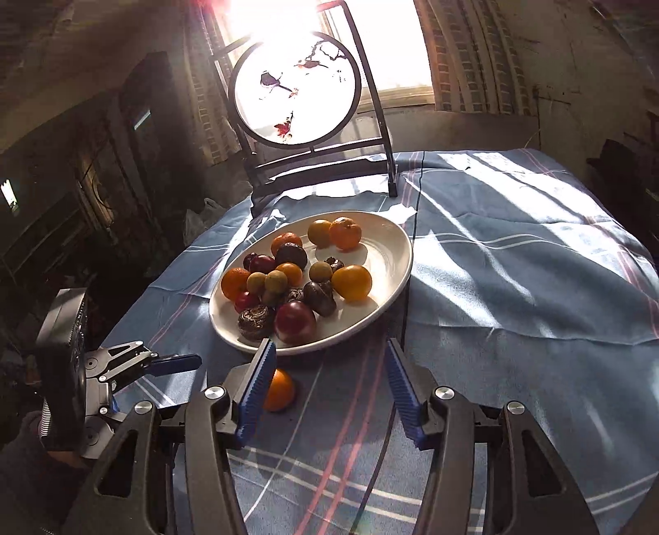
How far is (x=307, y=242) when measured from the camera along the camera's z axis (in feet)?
1.244

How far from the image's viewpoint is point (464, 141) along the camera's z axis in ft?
2.851

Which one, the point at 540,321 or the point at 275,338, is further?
the point at 275,338

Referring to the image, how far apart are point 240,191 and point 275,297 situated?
3.988 feet

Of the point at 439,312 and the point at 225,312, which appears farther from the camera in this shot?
the point at 225,312

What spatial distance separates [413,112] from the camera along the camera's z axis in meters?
0.915

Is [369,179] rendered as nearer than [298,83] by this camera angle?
No

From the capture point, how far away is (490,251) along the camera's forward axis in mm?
271

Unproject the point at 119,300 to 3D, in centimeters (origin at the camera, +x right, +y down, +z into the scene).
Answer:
(-234.0, 21.7, 208.2)

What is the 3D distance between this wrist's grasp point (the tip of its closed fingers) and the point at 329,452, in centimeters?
9.5

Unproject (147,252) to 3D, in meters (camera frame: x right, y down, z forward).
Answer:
(-1.849, -0.284, 2.063)

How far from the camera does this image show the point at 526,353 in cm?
16.1

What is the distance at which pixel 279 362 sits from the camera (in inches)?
9.37

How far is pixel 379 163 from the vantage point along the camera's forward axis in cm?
51.3

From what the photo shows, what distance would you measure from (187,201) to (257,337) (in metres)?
1.654

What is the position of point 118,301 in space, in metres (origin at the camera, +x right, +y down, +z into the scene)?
(-2.343, 0.234, 2.069)

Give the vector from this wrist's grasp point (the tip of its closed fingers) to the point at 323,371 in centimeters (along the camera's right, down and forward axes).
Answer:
(-0.8, 4.5, 8.8)

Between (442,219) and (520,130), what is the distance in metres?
0.918

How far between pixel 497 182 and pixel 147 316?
2.405 ft

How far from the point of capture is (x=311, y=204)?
54.4 centimetres

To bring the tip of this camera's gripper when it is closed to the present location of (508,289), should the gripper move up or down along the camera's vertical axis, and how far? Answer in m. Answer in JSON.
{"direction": "up", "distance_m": 0.027}

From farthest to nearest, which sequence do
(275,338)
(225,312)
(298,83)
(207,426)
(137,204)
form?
(137,204) > (298,83) > (225,312) > (275,338) > (207,426)

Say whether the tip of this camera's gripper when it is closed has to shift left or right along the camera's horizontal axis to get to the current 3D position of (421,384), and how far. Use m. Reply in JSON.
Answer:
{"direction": "right", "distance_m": 0.033}

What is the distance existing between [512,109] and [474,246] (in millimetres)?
877

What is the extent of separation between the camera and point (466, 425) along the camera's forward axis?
0.060 meters

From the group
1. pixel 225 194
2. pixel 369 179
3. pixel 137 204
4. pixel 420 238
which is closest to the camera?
pixel 420 238

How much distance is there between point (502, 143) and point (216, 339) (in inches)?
47.38
